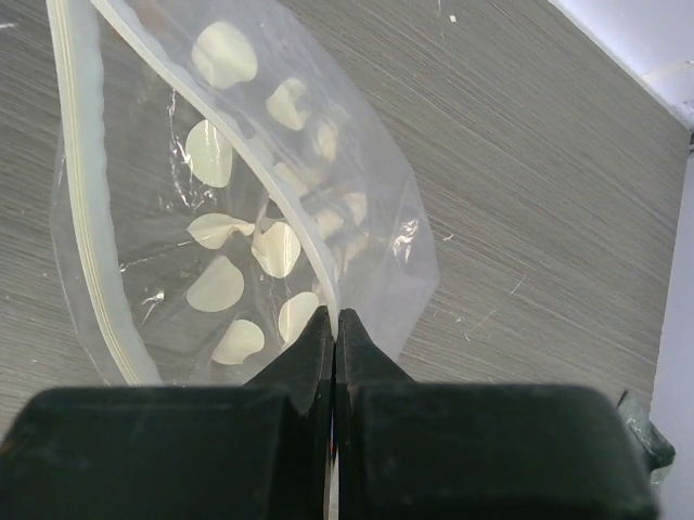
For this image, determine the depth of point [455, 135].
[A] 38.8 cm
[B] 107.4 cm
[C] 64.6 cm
A
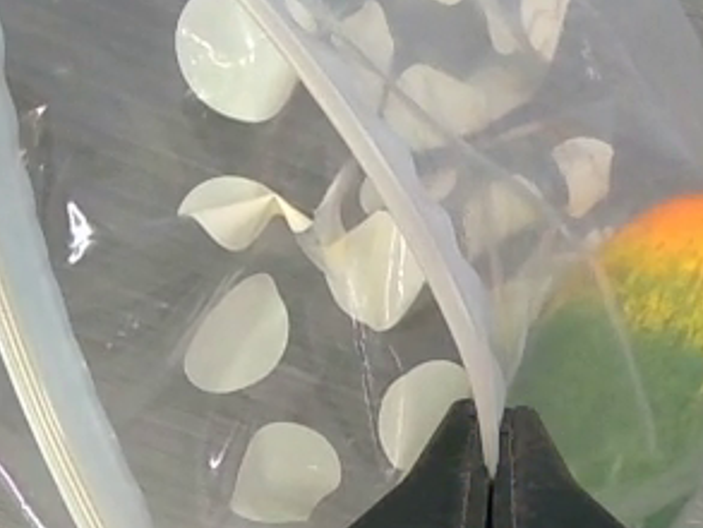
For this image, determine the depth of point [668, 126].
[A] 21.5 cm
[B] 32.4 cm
B
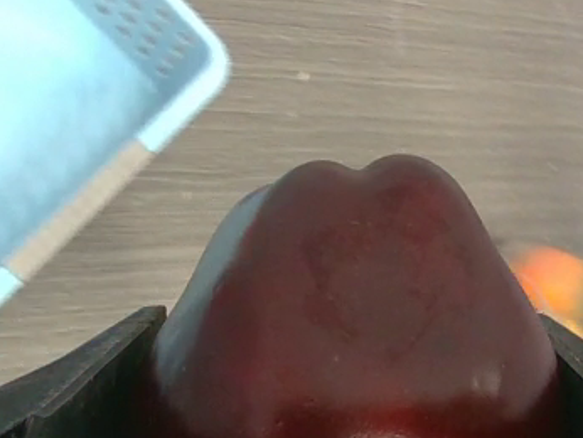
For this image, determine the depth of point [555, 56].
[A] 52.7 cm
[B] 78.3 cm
A
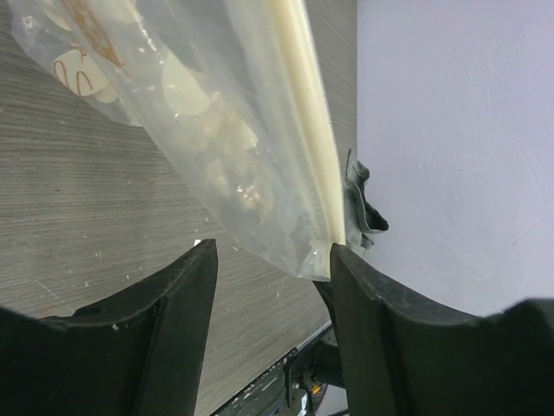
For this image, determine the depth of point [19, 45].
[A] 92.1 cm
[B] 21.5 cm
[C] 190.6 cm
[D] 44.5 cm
B
